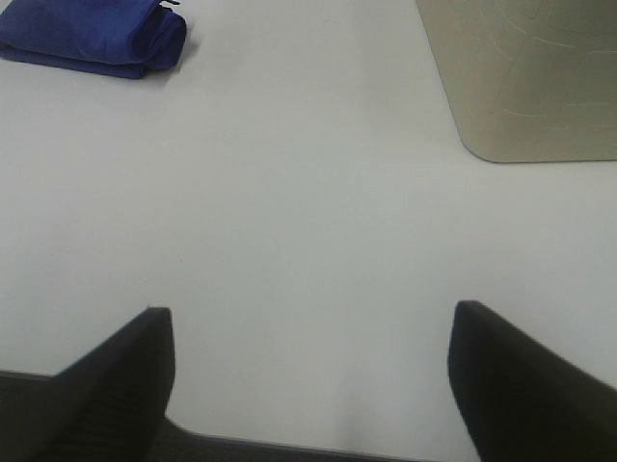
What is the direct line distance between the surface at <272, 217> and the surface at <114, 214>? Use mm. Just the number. 131
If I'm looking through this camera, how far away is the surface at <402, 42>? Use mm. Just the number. 516
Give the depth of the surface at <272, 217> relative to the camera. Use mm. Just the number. 402
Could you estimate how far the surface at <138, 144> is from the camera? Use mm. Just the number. 446
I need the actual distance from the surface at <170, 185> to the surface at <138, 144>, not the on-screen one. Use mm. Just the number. 59
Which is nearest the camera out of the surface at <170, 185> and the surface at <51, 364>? surface at <51, 364>
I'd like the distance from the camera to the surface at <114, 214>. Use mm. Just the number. 403
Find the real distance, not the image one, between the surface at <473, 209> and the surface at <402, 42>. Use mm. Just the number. 221
